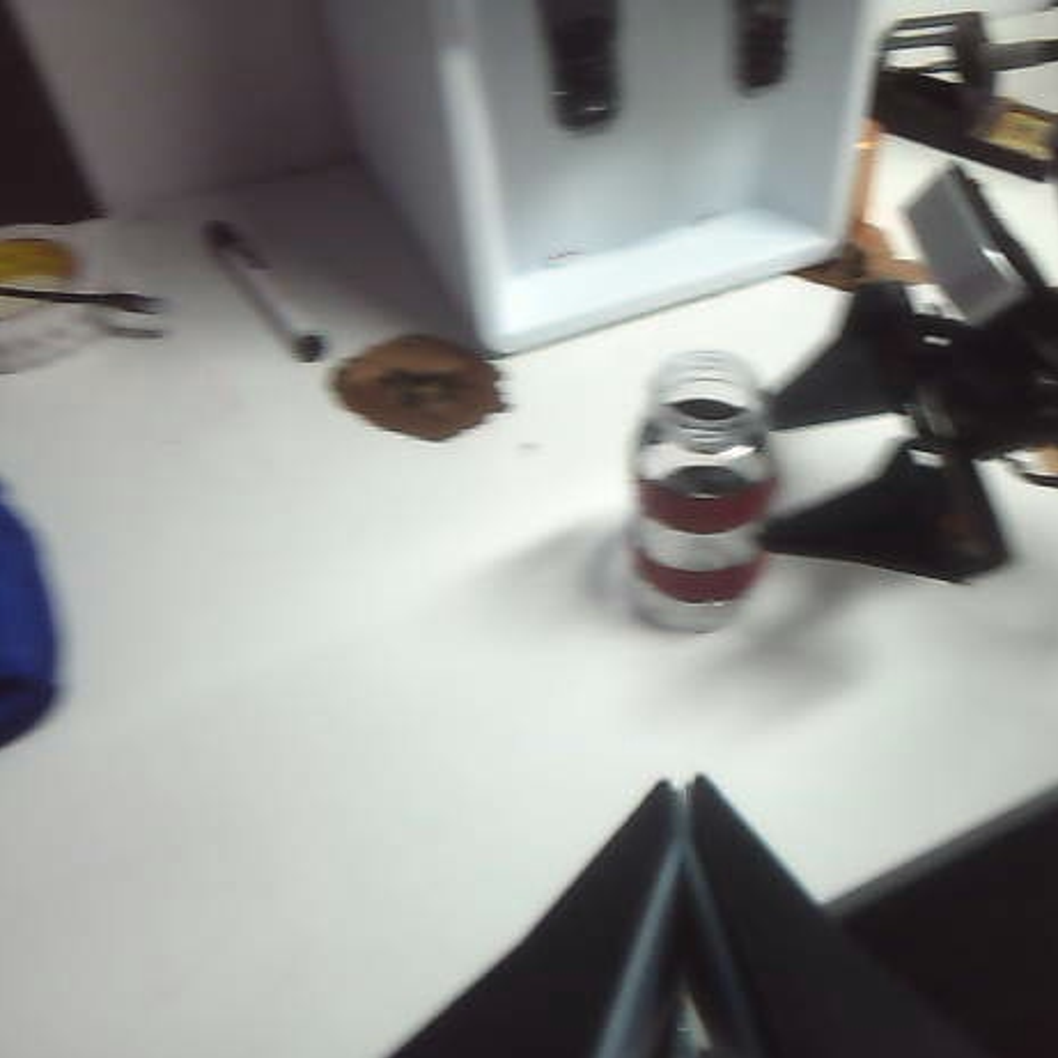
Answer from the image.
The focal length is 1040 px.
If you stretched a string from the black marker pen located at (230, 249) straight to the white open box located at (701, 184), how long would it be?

30.4 cm

